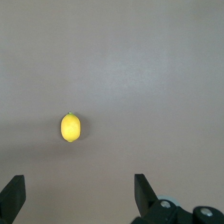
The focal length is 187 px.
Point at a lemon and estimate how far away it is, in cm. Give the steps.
Location: (70, 128)
Edge pixels: (70, 112), (70, 141)
Apparent span = 141 − 112 = 29 px
Real span ≈ 9.1 cm
Distance from the camera = focal length × real span / apparent span = 187 × 9.1 / 29 = 58.7 cm
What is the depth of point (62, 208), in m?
0.639
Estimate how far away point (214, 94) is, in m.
0.603
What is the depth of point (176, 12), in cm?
58.6
